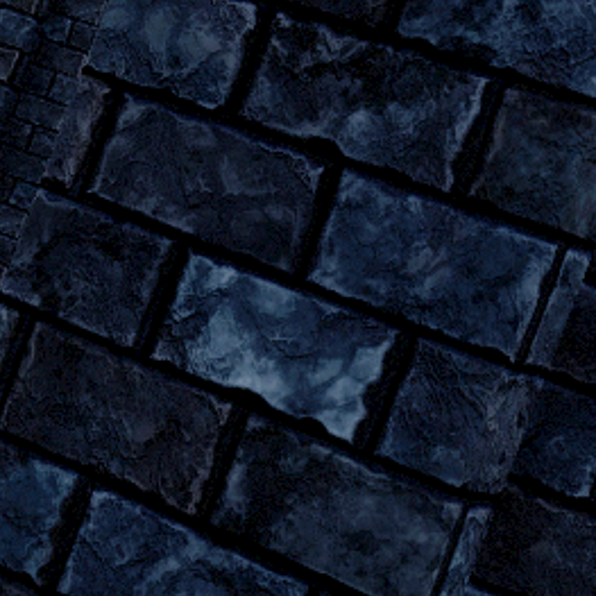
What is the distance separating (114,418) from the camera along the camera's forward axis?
112 centimetres

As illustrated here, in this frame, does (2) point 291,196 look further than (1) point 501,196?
Yes

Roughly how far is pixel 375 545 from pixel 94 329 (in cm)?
52

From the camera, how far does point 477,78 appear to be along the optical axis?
3.27 ft

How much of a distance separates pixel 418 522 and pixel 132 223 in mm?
605

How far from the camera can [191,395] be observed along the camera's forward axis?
3.55ft

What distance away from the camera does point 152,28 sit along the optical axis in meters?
1.16

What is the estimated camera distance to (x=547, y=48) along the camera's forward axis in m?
0.97

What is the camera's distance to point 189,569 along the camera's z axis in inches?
41.5

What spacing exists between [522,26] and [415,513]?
69cm

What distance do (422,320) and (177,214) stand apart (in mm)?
398

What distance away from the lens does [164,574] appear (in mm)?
1066

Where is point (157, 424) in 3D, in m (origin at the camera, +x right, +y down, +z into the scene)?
(-0.19, 0.19, 1.09)

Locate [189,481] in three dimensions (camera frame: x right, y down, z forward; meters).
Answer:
(-0.15, 0.27, 1.07)

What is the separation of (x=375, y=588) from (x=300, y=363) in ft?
1.07

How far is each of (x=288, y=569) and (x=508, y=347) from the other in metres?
0.44

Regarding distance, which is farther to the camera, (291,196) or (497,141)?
(291,196)

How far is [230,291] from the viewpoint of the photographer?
1.08 metres

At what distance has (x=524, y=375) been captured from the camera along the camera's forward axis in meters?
0.95

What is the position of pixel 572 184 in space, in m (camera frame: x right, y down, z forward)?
(0.37, -0.15, 0.94)
